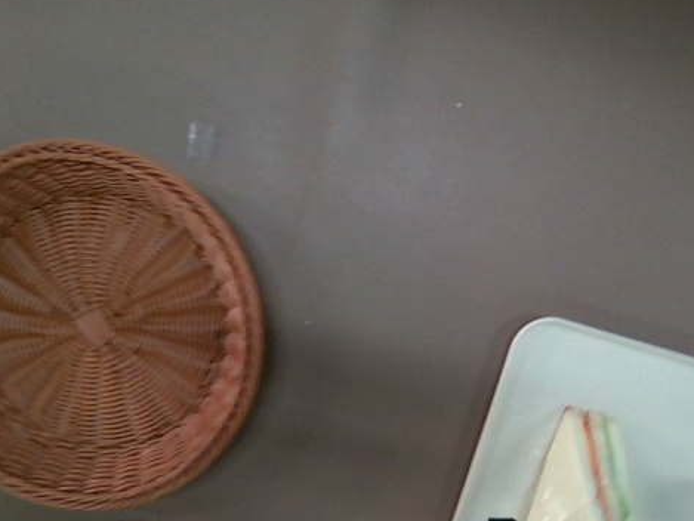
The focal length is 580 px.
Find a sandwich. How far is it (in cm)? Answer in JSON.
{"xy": [589, 503], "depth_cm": 50.8}
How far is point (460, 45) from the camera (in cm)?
47.1
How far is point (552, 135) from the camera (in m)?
0.478
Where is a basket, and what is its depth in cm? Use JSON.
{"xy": [73, 317], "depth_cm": 49.7}
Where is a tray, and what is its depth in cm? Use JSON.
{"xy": [685, 400], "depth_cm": 49.9}
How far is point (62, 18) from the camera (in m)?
0.472
